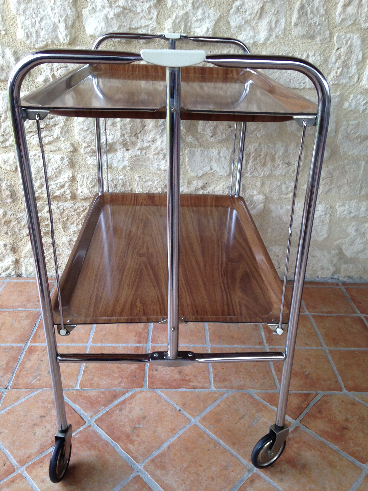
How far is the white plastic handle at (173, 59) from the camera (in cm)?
60.4
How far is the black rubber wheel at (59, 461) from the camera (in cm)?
87.0
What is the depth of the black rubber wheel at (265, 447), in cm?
90.6
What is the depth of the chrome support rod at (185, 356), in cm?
78.4
